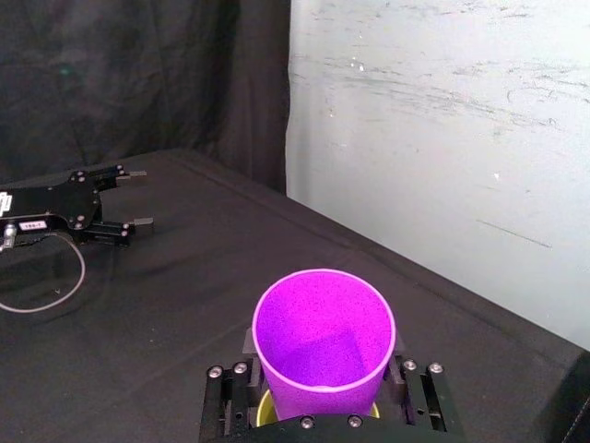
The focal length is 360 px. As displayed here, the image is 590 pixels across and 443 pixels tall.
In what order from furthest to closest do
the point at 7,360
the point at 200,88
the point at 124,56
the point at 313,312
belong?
the point at 200,88, the point at 124,56, the point at 7,360, the point at 313,312

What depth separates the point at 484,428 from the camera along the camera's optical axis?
0.28m

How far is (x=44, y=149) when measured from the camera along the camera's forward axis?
2.314 feet

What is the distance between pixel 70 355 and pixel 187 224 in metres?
0.25

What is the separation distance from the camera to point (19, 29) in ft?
1.98

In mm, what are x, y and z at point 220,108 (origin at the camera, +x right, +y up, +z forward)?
(-186, 284, 865)

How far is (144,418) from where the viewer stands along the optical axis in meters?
0.28

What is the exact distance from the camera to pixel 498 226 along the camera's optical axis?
633 mm

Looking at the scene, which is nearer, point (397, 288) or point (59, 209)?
point (59, 209)

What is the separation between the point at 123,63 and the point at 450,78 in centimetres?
61.0

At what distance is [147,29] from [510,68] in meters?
0.65

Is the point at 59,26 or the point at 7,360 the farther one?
the point at 59,26

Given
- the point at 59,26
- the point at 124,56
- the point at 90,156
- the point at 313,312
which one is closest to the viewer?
the point at 313,312

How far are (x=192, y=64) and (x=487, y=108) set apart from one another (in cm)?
58.8

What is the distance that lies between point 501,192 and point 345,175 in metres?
0.37

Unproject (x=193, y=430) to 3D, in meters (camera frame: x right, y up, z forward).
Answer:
(-0.081, -0.156, 0.277)

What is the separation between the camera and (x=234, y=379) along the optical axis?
151mm

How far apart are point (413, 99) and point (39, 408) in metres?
0.69

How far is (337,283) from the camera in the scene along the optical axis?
0.578 feet

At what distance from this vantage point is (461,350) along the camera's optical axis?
342 mm

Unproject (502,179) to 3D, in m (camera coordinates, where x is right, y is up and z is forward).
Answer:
(0.340, 0.080, 0.600)

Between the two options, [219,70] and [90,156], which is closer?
[90,156]

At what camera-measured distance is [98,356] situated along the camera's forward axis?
1.104ft
